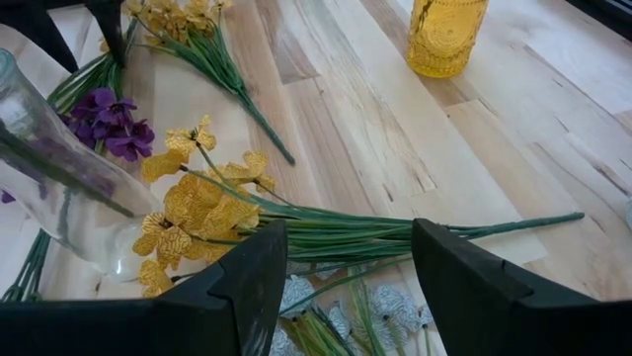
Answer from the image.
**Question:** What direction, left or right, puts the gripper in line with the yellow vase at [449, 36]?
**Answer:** Right, I think.

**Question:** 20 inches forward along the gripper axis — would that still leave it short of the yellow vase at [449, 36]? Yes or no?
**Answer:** no

